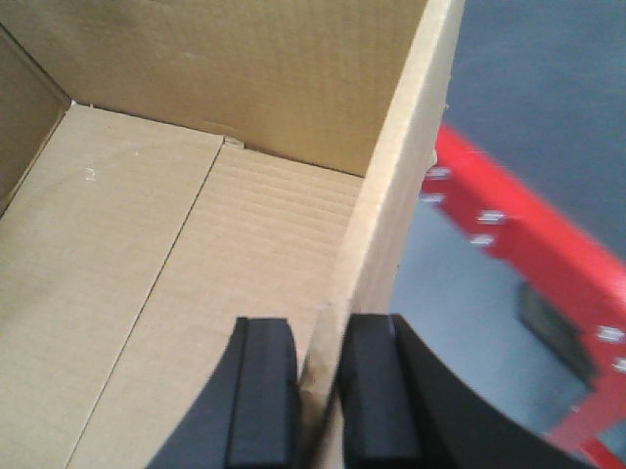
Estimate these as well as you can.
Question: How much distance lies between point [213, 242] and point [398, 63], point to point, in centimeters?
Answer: 17.0 cm.

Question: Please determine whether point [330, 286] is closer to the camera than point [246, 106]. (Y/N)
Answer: Y.

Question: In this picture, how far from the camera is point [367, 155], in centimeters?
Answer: 30.9 cm.

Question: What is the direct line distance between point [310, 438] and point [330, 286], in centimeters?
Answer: 3.0 cm.

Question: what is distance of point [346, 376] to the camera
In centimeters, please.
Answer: 9.2 cm.

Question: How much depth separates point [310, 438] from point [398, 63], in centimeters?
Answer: 13.1 cm.

